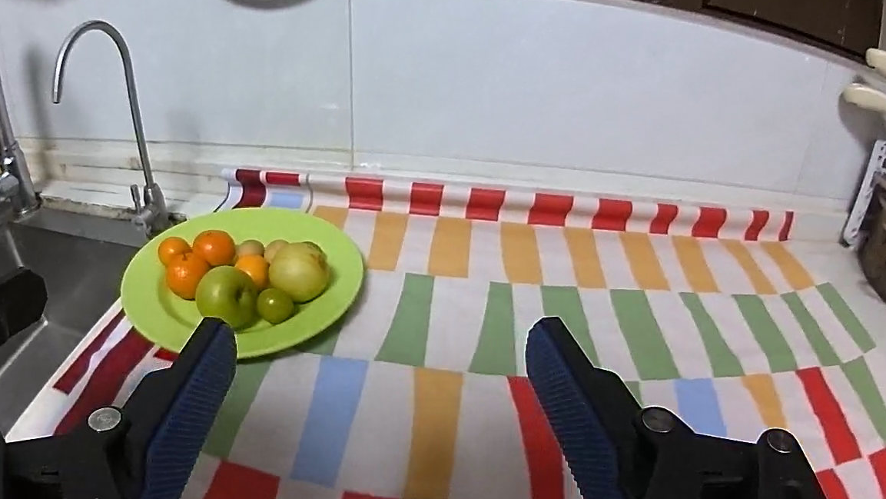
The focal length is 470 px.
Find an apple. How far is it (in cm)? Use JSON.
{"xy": [227, 294], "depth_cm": 33.6}
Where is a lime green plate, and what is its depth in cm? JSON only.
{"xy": [167, 317], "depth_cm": 34.8}
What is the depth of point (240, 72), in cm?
51.5
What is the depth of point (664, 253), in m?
0.450
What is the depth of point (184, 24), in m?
0.496
